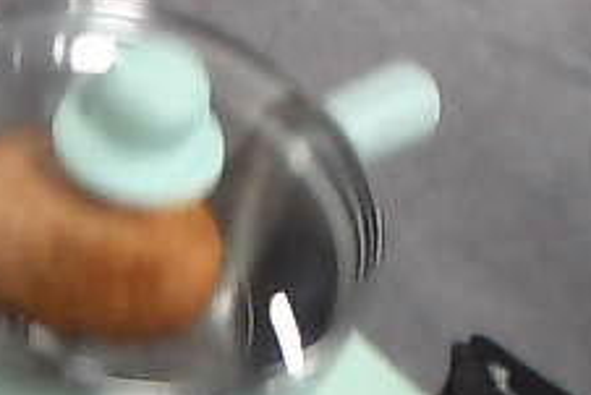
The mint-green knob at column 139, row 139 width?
4.3 centimetres.

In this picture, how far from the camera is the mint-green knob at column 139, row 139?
32.0 centimetres.

